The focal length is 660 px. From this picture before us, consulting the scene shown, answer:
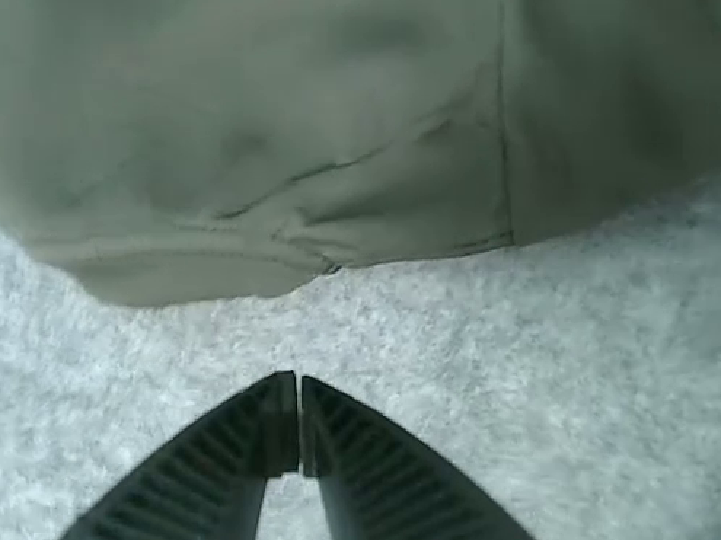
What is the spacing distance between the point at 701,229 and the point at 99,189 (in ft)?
0.523

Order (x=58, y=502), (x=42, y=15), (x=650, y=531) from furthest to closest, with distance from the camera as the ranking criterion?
(x=58, y=502), (x=650, y=531), (x=42, y=15)

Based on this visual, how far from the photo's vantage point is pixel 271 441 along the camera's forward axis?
0.387 ft

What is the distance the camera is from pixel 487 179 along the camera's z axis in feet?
0.578

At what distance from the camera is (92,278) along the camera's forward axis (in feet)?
0.590

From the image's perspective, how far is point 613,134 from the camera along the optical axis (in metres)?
0.169

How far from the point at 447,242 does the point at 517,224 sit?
0.061 ft

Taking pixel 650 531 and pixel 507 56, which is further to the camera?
pixel 650 531

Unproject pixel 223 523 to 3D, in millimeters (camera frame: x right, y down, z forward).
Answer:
(-19, 35, 90)

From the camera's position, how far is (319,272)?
18.6 centimetres

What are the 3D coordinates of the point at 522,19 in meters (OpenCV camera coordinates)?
(0.041, -0.063, 0.168)

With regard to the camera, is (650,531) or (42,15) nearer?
(42,15)

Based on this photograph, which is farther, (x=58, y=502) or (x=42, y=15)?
(x=58, y=502)

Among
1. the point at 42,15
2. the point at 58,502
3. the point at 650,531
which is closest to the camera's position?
the point at 42,15

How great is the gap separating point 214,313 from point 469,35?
0.108 metres

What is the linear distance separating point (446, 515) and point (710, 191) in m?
0.128

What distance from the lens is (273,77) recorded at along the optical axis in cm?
17.8

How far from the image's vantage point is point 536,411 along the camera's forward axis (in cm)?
19.3

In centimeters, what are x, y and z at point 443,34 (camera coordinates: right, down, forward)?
(2.1, -6.0, 17.1)

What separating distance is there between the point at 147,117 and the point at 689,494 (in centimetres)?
18.5

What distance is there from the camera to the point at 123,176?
17.3cm

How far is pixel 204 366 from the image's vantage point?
205mm

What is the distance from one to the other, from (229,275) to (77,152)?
51mm
